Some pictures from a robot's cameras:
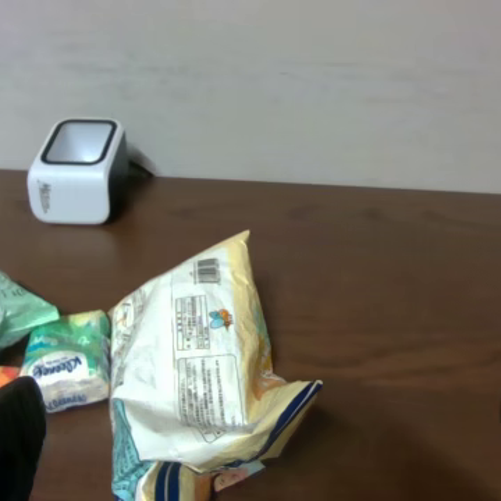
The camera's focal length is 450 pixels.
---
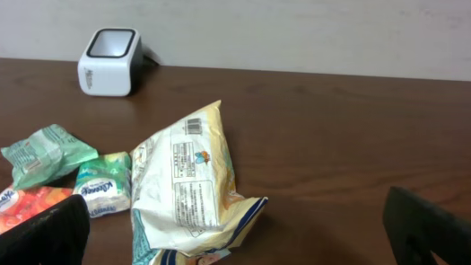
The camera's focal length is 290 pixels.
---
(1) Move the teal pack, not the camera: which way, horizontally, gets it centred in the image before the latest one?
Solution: right
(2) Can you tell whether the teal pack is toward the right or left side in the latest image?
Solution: left
